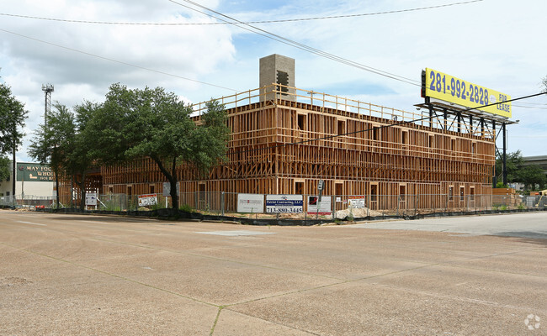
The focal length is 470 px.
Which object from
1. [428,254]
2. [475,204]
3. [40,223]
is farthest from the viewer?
[475,204]

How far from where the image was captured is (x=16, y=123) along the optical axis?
31078 millimetres

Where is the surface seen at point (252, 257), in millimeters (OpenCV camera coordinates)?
(-532, 2315, 12133)

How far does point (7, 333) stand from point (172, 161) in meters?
32.4

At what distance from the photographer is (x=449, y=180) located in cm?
5178

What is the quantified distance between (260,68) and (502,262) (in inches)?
1286

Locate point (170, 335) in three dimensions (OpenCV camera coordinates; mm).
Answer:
(-1165, 1897, 5309)

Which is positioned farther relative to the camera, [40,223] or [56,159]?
[56,159]

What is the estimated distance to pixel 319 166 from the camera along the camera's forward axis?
38969 mm

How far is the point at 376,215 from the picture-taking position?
3203 centimetres

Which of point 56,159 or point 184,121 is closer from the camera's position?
point 184,121

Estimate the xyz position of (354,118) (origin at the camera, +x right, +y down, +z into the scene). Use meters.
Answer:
(7.17, -4.35, 41.47)

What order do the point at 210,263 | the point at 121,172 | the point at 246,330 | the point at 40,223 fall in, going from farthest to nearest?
the point at 121,172 → the point at 40,223 → the point at 210,263 → the point at 246,330

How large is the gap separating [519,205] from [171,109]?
37.9 m

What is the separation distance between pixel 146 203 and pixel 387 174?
73.3ft

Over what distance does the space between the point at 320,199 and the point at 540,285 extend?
19351 millimetres

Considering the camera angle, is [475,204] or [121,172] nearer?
[475,204]

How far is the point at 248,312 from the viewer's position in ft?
20.8

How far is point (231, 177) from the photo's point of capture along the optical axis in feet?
130

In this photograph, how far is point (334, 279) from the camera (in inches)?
352

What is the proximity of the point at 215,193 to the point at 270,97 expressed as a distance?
1017 centimetres

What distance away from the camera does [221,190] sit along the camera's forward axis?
132 ft

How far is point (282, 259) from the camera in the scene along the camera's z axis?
11.8 meters
